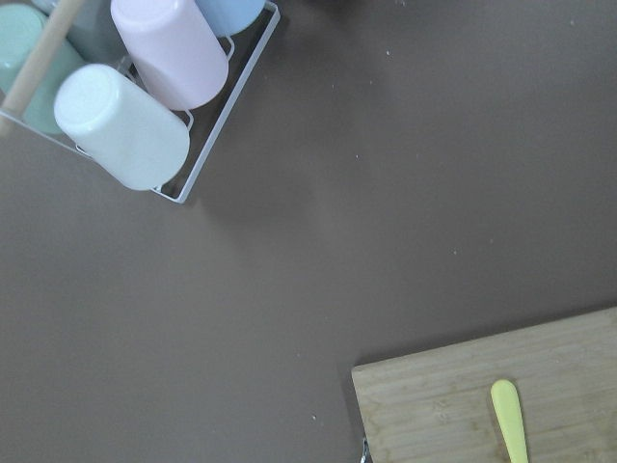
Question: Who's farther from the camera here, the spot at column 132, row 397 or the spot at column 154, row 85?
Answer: The spot at column 132, row 397 is the farther one.

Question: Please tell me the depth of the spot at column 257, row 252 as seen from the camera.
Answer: Estimated at 0.452 meters.

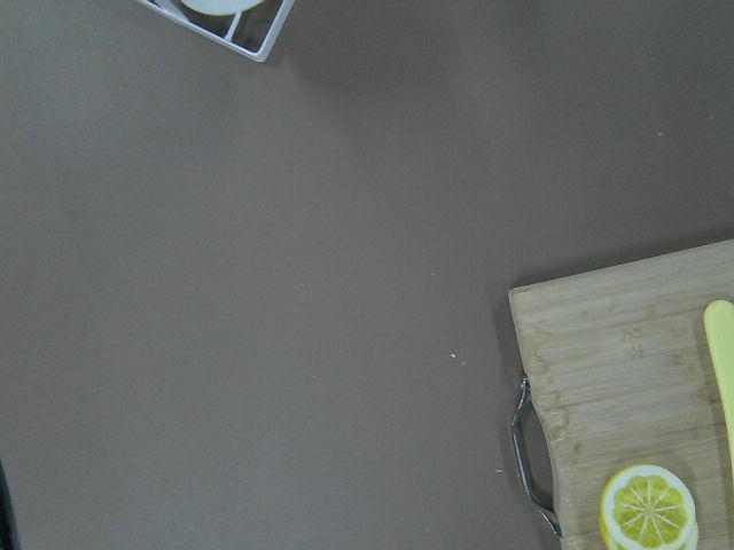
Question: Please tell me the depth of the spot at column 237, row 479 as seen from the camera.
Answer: Estimated at 0.393 meters.

